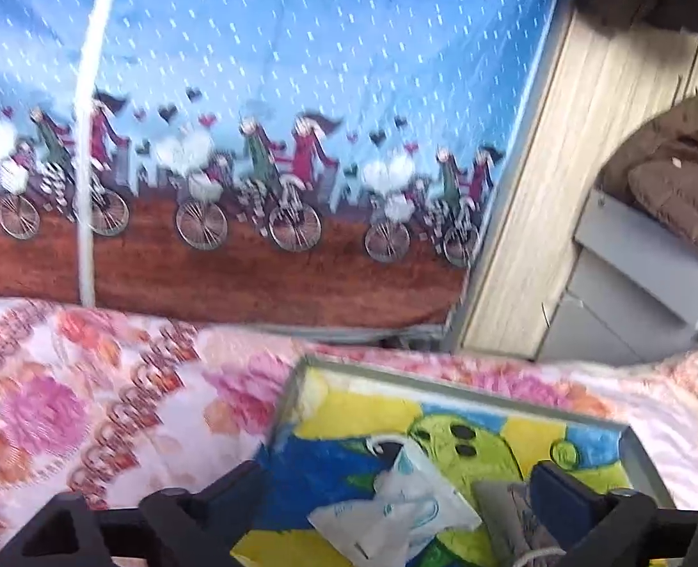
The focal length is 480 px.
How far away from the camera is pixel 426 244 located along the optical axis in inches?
40.28

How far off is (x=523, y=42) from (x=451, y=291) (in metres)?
0.598

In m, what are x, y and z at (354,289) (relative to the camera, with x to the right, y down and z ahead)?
(0.012, 0.014, 1.024)

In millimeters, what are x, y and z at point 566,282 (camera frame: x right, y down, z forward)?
(562, -15, 1155)

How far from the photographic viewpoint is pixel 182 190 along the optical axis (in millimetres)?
827

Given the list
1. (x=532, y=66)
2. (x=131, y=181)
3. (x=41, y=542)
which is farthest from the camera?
(x=532, y=66)

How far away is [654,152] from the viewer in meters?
0.888

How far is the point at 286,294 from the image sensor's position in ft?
3.218

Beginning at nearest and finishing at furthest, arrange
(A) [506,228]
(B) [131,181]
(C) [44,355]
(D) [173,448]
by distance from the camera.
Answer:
(D) [173,448], (C) [44,355], (B) [131,181], (A) [506,228]

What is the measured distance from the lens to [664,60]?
98.3 centimetres

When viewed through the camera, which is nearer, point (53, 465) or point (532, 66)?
point (53, 465)

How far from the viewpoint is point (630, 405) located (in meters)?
0.499

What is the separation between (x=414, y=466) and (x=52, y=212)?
32.30 inches

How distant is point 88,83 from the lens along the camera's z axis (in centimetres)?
68.4

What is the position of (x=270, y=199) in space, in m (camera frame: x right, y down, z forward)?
(-0.148, -0.158, 0.882)

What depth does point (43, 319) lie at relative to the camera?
430mm

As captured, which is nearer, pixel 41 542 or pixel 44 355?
pixel 41 542

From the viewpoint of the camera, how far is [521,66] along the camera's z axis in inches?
35.66

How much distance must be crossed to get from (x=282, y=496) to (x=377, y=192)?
714mm

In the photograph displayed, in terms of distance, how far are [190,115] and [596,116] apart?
920mm

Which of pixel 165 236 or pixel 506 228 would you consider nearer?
pixel 165 236

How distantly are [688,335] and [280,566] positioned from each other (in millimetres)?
823

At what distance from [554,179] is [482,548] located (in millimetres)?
970
